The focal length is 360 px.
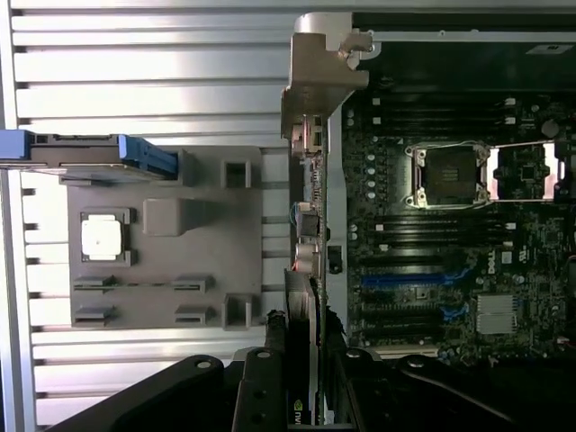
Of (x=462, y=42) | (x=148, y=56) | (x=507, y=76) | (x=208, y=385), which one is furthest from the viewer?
(x=148, y=56)

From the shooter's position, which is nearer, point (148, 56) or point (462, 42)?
point (462, 42)

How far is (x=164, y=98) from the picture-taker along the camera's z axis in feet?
1.318

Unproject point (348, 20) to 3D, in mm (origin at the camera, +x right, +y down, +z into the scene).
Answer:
(41, -135, 237)

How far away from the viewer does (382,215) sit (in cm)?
39.4

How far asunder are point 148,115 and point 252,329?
0.905 ft

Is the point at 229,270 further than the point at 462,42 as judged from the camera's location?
Yes

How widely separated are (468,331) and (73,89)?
0.531 m

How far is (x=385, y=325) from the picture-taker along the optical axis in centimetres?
40.2

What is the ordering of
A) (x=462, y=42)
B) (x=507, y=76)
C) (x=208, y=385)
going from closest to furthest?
1. (x=208, y=385)
2. (x=462, y=42)
3. (x=507, y=76)

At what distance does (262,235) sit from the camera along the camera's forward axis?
41.3cm

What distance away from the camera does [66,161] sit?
24.9 cm

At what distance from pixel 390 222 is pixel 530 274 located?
177 millimetres

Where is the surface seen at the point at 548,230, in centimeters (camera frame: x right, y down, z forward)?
(30.1, 1.2, 40.3)

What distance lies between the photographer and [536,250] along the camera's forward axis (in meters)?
0.404

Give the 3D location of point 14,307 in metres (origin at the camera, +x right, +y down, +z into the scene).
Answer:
(-0.317, 0.102, 0.407)

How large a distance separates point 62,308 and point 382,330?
0.372 metres

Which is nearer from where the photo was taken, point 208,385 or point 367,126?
point 208,385

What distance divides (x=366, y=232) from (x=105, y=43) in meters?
0.363

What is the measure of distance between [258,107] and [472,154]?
9.66 inches

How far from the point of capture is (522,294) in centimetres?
40.6

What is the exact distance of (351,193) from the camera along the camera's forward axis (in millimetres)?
393

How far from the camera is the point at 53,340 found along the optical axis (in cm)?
41.1
